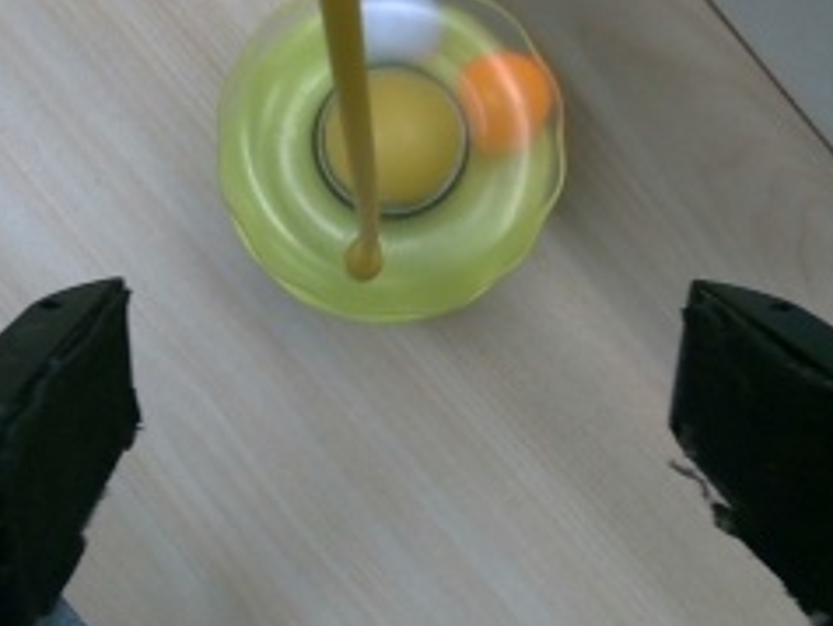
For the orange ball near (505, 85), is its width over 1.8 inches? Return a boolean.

false

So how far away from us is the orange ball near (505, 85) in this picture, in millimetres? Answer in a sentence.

Looking through the camera, the orange ball near (505, 85) is about 175 millimetres away.

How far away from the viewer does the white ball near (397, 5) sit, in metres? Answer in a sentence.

The white ball near (397, 5) sits 0.175 metres from the camera.

